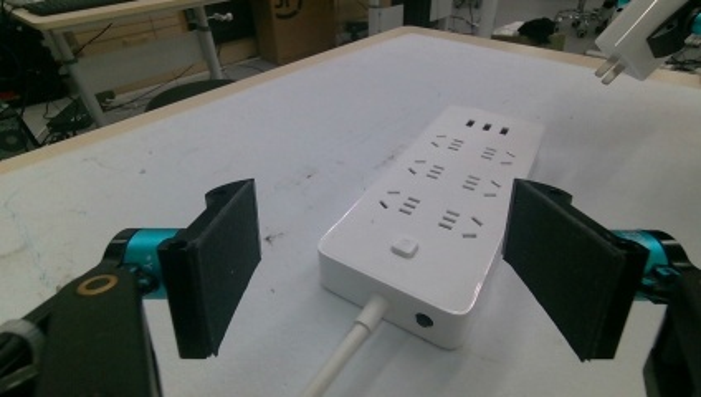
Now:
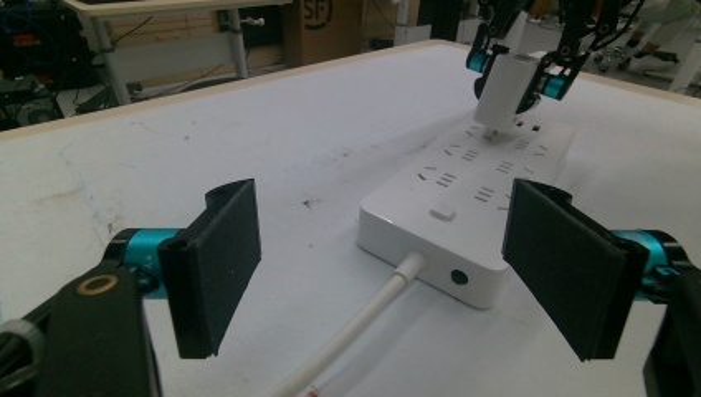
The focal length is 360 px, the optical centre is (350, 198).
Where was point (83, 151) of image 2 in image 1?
[30, 198]
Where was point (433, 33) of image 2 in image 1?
[406, 16]
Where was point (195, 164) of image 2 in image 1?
[152, 203]
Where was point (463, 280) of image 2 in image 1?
[428, 322]
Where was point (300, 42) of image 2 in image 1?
[272, 33]
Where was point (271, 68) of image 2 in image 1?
[246, 63]
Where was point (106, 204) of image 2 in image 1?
[55, 261]
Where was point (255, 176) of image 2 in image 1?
hidden
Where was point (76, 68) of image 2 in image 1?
[42, 81]
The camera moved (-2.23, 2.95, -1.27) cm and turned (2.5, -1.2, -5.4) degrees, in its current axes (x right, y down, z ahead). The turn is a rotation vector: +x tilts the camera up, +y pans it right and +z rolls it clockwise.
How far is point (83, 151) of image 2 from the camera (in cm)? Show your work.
In image 1: (30, 198)
Lens distortion: small
With the camera's turn undone = (30, 198) rotated by (-2.5, 1.2, 5.4) degrees = (44, 184)
Disparity in x = 44 - 83 = -39 px
Pixels from centre = 44 - 350 = -306 px
Depth = (focal length * move right - pixels from centre * move ahead) / disparity = (360 * (-2.23) - (-306) * (-1.27)) / (-39) = (-802.8 - 388.62) / (-39) = -1191.42 / (-39) = 30.5 cm
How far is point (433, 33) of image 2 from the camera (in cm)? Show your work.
In image 1: (406, 16)
Lens distortion: small
With the camera's turn undone = (406, 16) rotated by (-2.5, 1.2, 5.4) degrees = (428, 41)
Disparity in y = 41 - 33 = 8 px, too small to triangulate
Depth by eye: about 157.3 cm
